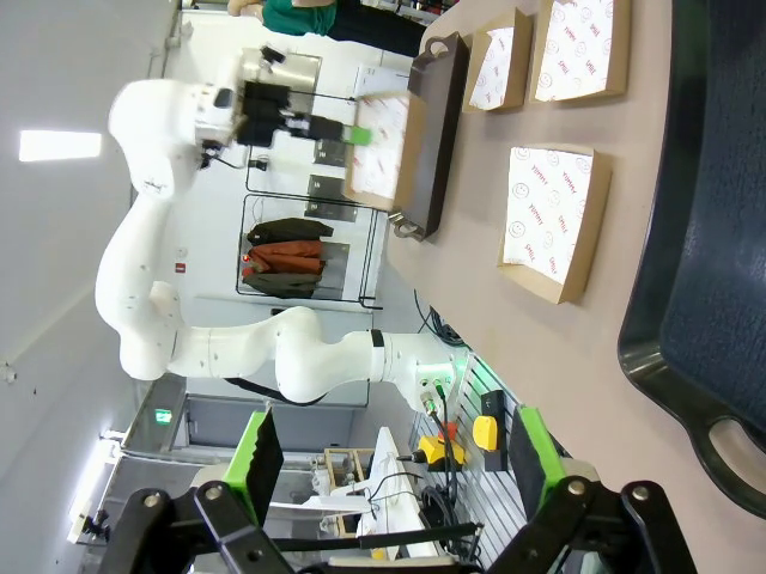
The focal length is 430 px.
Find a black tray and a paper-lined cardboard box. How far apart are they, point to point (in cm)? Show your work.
Black tray: pixel (674, 286), depth ≈ 26.9 cm
Paper-lined cardboard box: pixel (381, 168), depth ≈ 54.3 cm
Gap in the image plane ≈ 26.9 cm
Depth gap = 54.3 − 26.9 = 27.4 cm
Total distance = √(gap in the image plane² + depth gap²) = √(26.9² + 27.4²) = 38.4 cm
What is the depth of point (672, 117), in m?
0.242
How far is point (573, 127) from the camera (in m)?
0.400
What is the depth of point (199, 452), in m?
3.724
